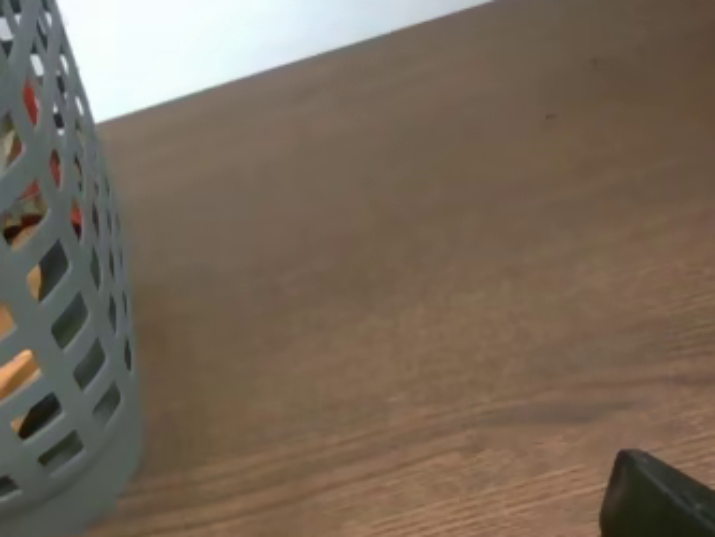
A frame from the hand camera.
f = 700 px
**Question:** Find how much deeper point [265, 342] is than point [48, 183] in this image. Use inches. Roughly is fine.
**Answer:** approx. 5 inches

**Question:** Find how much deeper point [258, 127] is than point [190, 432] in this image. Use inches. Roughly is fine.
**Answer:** approx. 8 inches

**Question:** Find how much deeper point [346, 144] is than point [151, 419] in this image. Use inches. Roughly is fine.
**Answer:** approx. 6 inches

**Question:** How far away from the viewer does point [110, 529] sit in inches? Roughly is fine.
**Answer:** approx. 11 inches

